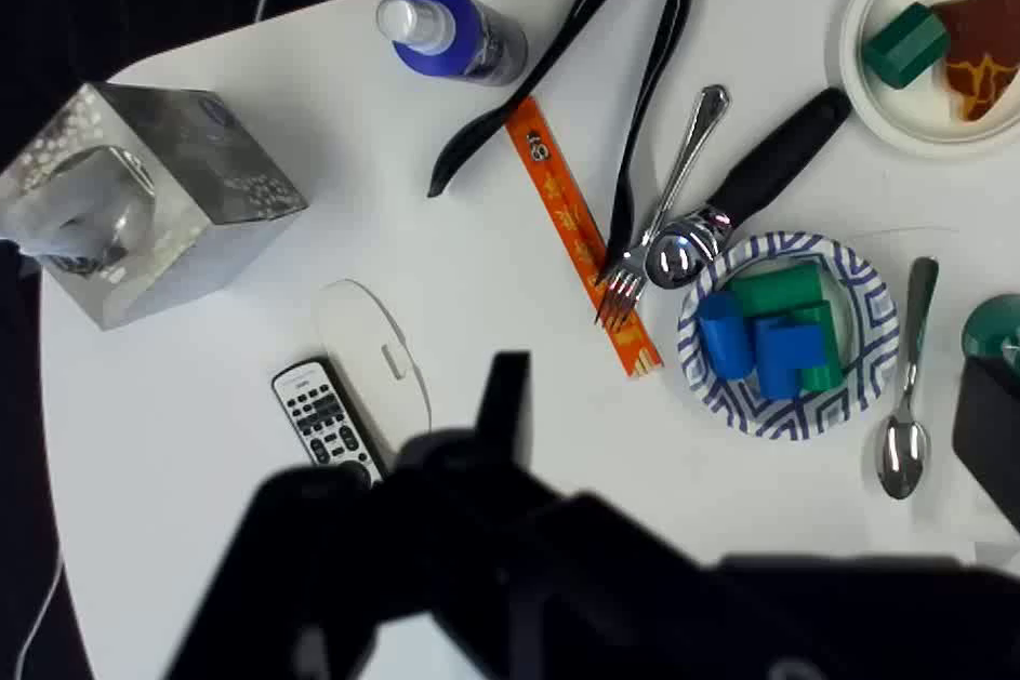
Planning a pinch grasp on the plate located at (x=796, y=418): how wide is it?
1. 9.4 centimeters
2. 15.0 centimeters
2.

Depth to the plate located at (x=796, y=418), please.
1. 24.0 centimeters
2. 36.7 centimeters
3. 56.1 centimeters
3.

